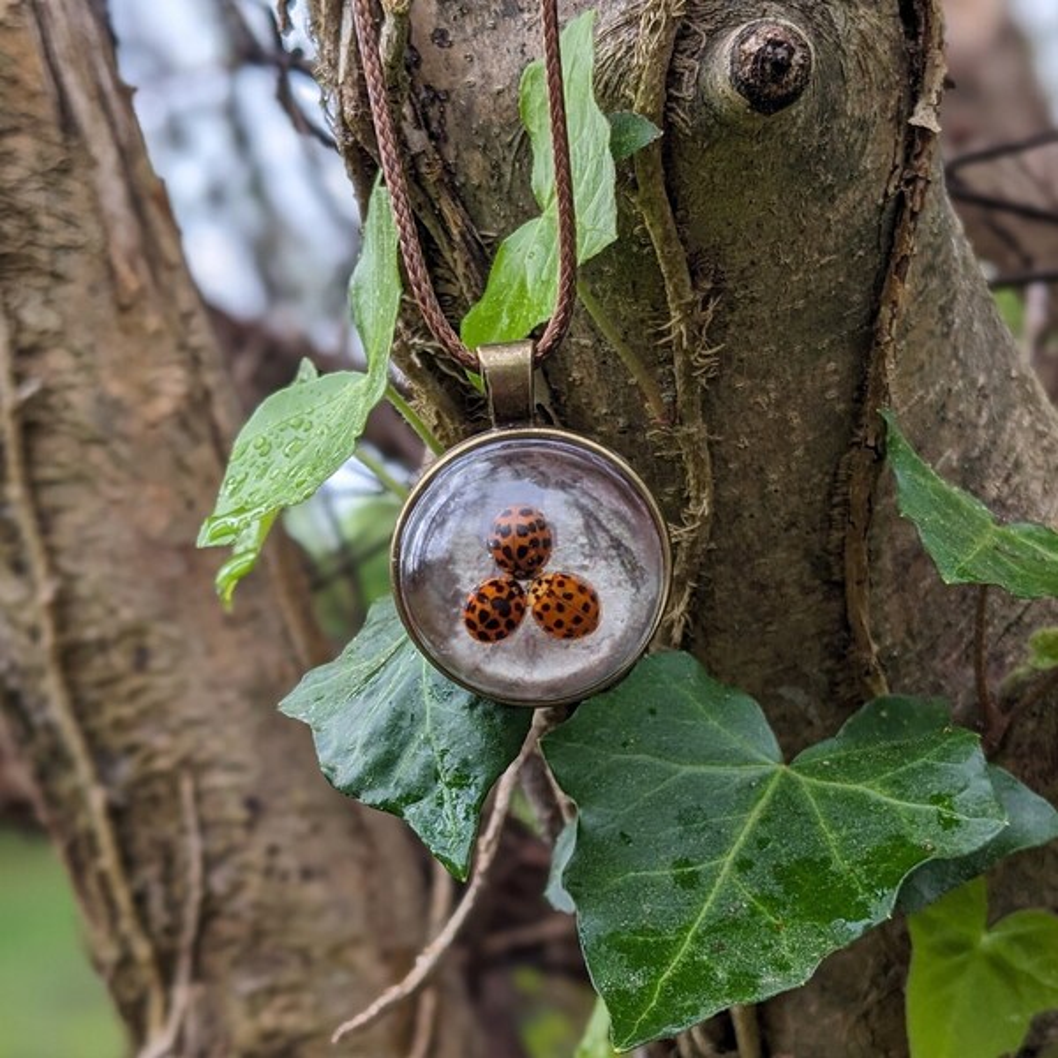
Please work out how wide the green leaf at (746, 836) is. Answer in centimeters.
Approx. 4.3 centimetres
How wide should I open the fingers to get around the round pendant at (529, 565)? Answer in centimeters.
Approx. 2.7 centimetres
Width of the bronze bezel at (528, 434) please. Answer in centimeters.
Approx. 2.7 centimetres
